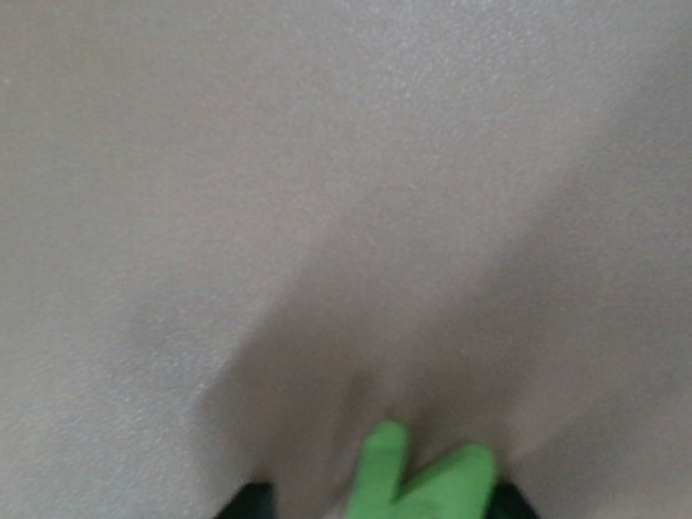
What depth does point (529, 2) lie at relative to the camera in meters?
0.13

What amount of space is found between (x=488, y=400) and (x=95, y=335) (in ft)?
0.30

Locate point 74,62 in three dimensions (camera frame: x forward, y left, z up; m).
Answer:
(0.147, 0.058, 0.043)

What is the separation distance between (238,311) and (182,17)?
0.06 metres

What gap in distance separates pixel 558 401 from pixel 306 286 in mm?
62

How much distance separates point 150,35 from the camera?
0.14 meters

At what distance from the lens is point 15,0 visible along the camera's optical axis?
147 millimetres

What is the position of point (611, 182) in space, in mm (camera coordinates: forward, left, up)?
(132, -57, 17)

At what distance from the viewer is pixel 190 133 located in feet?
0.48

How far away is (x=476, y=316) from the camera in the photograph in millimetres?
141

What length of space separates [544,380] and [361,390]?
0.136 feet

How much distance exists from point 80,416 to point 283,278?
2.35 inches

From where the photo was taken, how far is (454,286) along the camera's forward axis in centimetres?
14.1

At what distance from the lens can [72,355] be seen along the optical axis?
0.513 ft

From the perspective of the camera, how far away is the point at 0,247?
15.5 cm

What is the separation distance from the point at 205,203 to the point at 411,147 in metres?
0.05

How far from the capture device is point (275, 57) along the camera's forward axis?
14.0 centimetres

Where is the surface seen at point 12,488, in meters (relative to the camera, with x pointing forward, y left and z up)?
(0.163, 0.080, -0.055)
